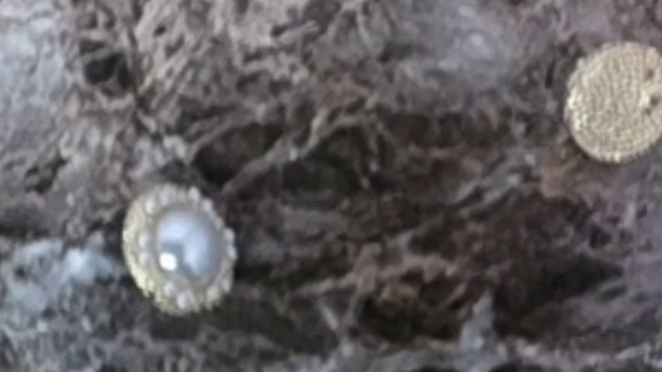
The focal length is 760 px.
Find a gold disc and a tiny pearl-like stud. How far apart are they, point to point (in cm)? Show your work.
Gold disc: at (621, 104), depth ≈ 8.6 cm
Tiny pearl-like stud: at (181, 247), depth ≈ 8.5 cm
Offset across the image ≈ 5.5 cm
Depth offset = 8.6 - 8.5 = 0.1 cm
Straight-line distance = √(offset across the image² + depth offset²) = √(5.5² + 0.1²) = 5.5 cm
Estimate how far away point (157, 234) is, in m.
0.084
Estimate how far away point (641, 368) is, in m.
0.093
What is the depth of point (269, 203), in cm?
9.4
